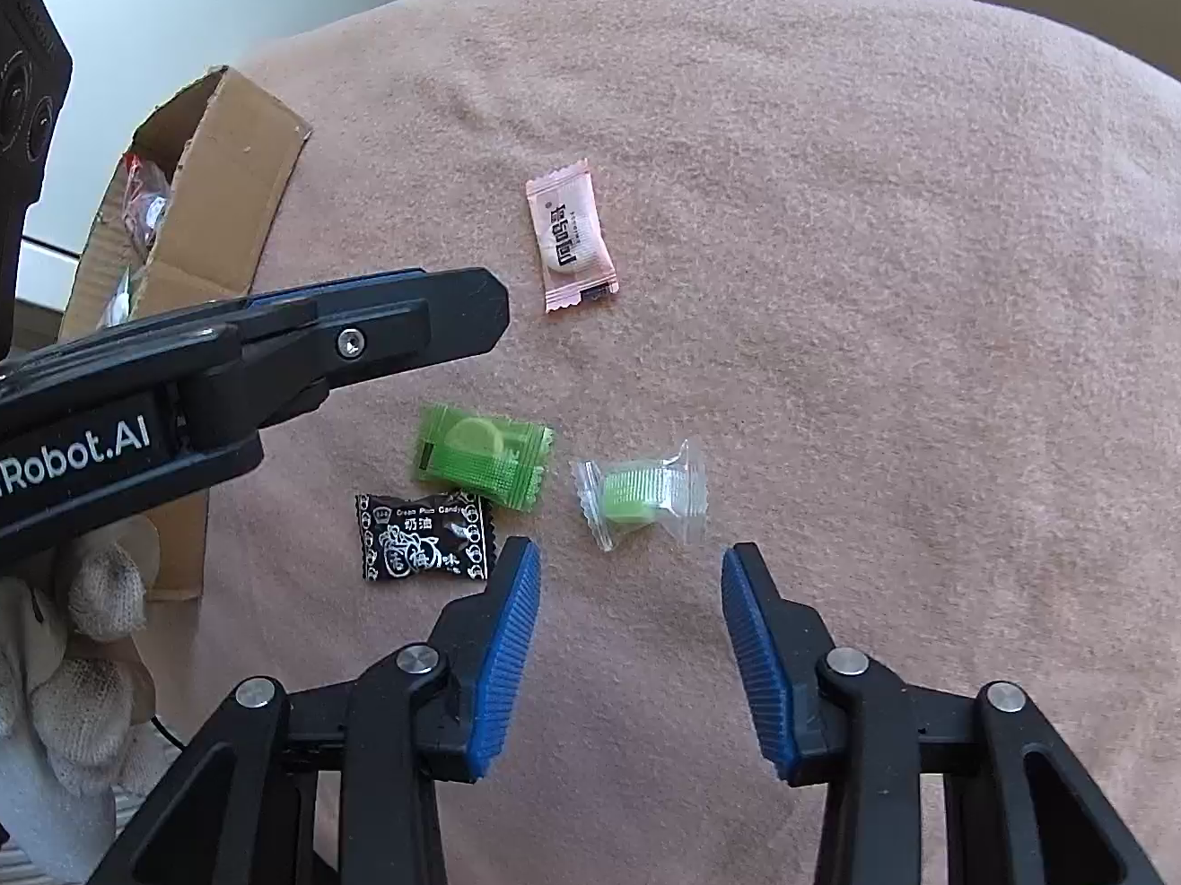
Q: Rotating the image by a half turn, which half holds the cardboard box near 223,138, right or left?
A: right
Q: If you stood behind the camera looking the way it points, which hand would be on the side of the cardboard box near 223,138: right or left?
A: left
